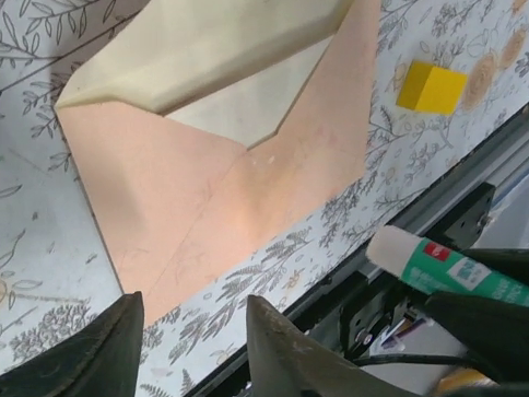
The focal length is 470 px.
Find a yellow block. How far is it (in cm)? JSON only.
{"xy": [435, 84], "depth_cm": 26.2}
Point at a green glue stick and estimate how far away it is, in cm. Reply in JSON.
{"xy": [432, 268], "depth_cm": 17.9}
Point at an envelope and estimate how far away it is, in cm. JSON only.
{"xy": [213, 109], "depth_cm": 18.4}
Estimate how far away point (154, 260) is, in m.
0.20
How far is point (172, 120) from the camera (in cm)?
17.4
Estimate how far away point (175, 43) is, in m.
0.16
